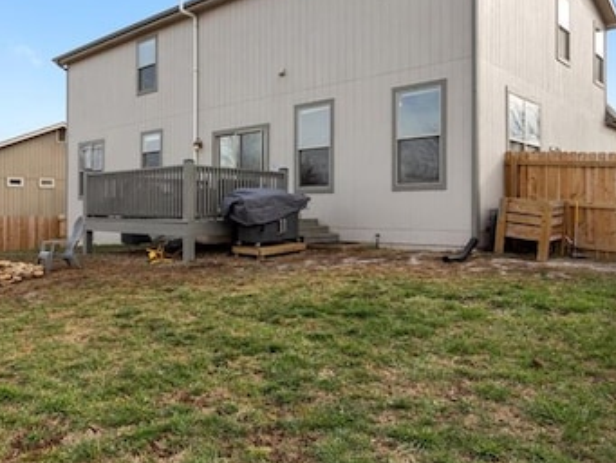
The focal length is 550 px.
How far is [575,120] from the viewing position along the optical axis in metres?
13.2

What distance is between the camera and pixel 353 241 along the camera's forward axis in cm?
1058

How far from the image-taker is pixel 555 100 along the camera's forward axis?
12121mm

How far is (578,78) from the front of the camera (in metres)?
13.4

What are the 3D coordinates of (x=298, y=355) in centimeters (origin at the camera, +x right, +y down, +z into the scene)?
(-10, 97, 439)

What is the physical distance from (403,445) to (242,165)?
9847 mm

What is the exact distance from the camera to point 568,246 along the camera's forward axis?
9.36 m

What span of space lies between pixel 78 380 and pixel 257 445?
163cm

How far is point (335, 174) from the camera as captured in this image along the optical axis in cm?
1090

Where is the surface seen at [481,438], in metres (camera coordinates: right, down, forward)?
(0.92, 1.13, 3.21)

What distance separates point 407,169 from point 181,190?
3.99m

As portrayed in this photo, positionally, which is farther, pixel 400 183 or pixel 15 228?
pixel 15 228

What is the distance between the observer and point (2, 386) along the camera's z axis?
3730mm

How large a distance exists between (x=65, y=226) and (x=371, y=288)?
14.3 m

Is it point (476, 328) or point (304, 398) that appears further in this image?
point (476, 328)

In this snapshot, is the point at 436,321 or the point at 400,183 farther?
the point at 400,183

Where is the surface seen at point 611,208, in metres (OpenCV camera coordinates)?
(4.44, -0.35, 8.92)

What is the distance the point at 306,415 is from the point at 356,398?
41cm

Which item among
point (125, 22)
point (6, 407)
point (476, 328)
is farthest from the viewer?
point (125, 22)

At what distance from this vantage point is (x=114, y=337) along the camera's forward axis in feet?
16.1

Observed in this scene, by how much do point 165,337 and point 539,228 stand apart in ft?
20.2

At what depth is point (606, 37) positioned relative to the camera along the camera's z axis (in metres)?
15.4

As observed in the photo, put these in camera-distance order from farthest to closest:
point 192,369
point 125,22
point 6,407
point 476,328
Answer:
point 125,22 → point 476,328 → point 192,369 → point 6,407
